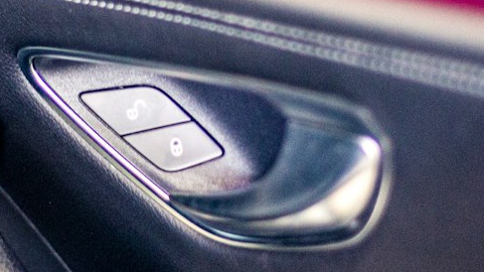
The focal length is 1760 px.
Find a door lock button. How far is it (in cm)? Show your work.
Position in the image: (134, 108)
Opposite edges: (82, 102), (188, 114)
Apparent size = sqrt((188 - 82)^2 + (114 - 102)^2) = 107 px
Actual size ≈ 4.2 cm
Distance from the camera = focal length * actual size / apparent size = 1760 * 4.2 / 107 = 69.1 cm
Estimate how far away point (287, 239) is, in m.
0.661
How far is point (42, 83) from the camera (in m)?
0.725
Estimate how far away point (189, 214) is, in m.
0.694
